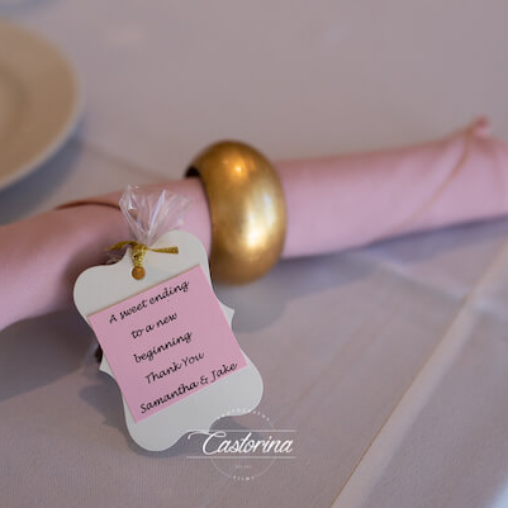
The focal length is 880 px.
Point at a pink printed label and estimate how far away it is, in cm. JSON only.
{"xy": [167, 342], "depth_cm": 32.1}
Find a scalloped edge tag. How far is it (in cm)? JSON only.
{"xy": [200, 400], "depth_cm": 32.1}
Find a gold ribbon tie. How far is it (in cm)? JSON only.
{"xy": [141, 255], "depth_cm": 31.9}
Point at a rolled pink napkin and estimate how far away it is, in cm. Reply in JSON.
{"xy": [311, 205], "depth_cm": 37.2}
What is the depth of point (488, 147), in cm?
41.5
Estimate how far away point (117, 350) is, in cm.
31.7
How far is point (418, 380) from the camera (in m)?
0.352
